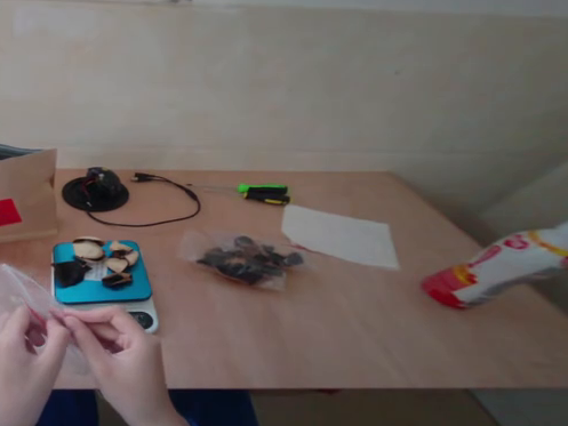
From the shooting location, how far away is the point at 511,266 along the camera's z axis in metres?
0.608

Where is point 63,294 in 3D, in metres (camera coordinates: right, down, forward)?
(-0.254, 0.142, 0.405)

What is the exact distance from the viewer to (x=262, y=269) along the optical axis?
56.0 cm

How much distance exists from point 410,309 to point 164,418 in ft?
1.502

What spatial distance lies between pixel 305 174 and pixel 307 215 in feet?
0.527

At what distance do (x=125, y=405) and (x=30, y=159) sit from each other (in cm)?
33.4

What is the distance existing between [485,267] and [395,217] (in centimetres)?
23.0

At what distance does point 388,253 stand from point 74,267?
51.8 centimetres

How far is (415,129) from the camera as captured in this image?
0.888 m

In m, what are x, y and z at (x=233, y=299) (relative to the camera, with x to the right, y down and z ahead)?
(-0.062, 0.159, 0.543)

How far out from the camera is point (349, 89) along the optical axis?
74.7cm

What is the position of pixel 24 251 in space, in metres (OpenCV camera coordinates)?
(-0.361, 0.081, 0.459)

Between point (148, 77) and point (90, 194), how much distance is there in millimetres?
276

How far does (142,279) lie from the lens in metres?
0.467

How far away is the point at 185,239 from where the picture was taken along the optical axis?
0.594 meters

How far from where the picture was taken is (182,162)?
2.455 feet

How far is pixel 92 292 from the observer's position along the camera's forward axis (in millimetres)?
422

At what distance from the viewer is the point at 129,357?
26.1 centimetres
